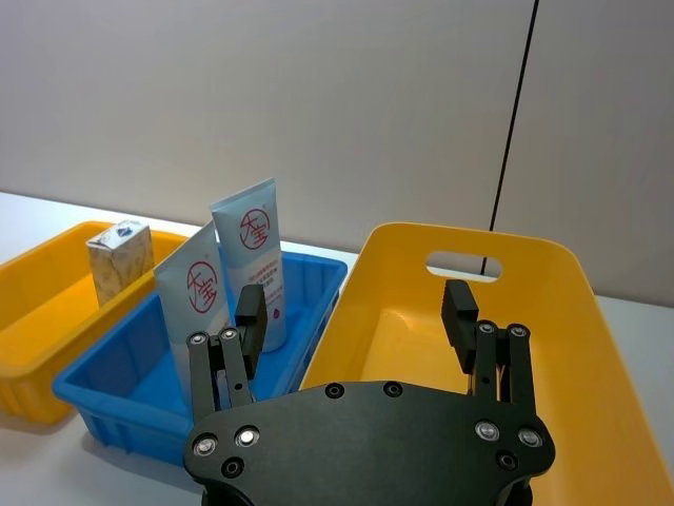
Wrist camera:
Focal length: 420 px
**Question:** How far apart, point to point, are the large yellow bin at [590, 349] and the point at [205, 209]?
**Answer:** approximately 22.3 inches

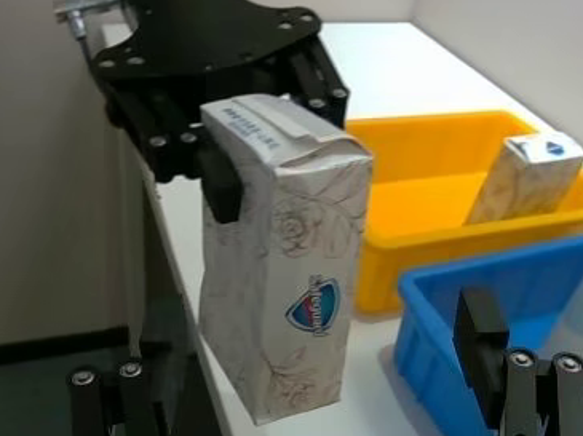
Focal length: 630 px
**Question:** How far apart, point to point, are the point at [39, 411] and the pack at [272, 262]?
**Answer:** approximately 44.0 inches

